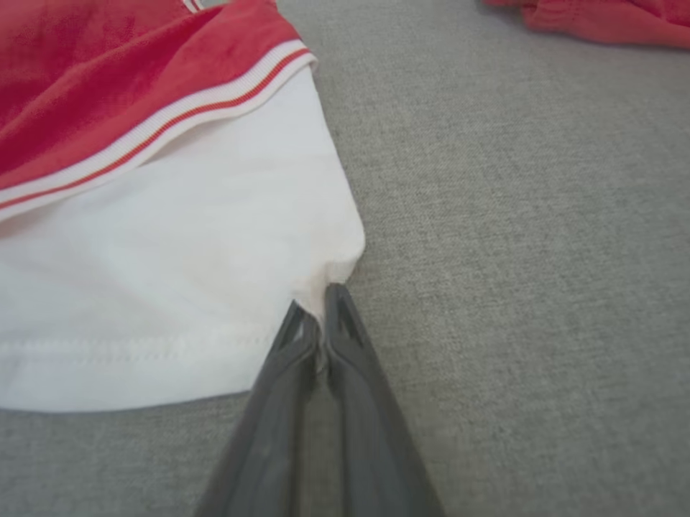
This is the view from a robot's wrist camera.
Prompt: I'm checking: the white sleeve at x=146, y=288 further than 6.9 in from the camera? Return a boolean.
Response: false

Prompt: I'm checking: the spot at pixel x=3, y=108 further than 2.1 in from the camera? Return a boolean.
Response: true

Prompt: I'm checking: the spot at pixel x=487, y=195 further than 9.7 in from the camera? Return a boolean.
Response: false

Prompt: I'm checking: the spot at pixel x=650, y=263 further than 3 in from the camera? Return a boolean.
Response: true

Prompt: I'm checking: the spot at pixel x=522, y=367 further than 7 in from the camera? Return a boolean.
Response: false

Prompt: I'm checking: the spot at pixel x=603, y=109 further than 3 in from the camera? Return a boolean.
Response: true

